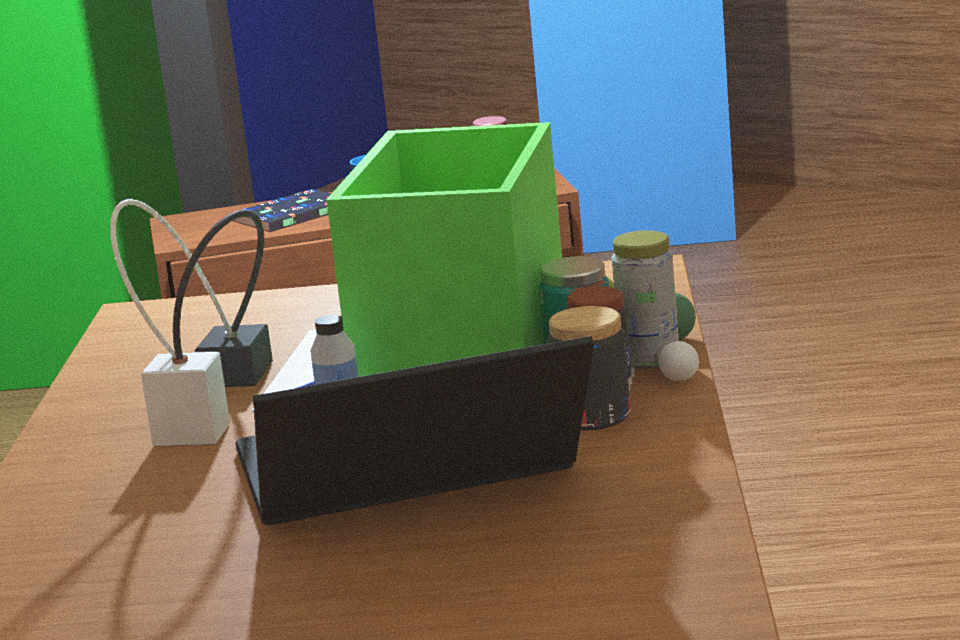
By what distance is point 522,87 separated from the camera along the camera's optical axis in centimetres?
596.9

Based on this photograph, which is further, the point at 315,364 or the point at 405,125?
the point at 405,125

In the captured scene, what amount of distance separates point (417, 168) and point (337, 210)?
291mm

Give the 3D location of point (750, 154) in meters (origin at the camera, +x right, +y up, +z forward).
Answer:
(0.768, 0.470, 5.606)

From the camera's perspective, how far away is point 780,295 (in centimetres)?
468.1

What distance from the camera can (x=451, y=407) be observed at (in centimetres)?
179.6

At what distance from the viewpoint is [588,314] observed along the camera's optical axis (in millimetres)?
2020

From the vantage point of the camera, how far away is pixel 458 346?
7.055 feet

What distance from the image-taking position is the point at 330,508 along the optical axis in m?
1.88

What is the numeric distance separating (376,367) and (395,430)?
1.245ft

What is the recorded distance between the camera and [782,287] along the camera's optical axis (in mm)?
4735

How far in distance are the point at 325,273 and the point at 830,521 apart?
1.02m

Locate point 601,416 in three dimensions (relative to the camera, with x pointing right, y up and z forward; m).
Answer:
(0.124, -0.098, 2.007)

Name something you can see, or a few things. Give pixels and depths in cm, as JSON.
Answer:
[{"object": "ball", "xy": [678, 361], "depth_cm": 209.9}]

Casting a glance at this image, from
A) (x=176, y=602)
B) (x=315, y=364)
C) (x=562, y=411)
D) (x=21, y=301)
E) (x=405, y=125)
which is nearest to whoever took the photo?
(x=176, y=602)

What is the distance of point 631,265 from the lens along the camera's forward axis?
212.1 cm

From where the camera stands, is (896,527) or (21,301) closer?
(896,527)

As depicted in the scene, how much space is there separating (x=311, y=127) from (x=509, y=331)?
12.936 ft
